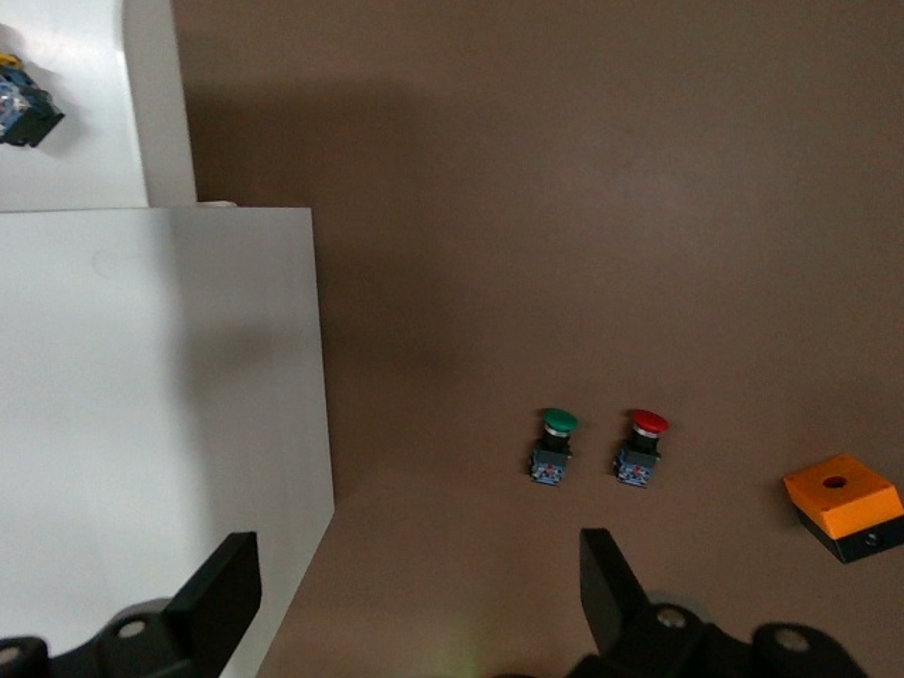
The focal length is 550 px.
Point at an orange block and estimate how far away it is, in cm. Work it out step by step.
Location: (842, 495)
Endpoints: (830, 460), (858, 529)
Size in pixels = sqrt((858 - 830)^2 + (529 - 460)^2) = 74 px
True size: about 7.9 cm
Distance = focal length * true size / size in pixels = 550 * 7.9 / 74 = 58.7 cm
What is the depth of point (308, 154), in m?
0.554
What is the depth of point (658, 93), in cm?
52.2
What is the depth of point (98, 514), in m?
0.342
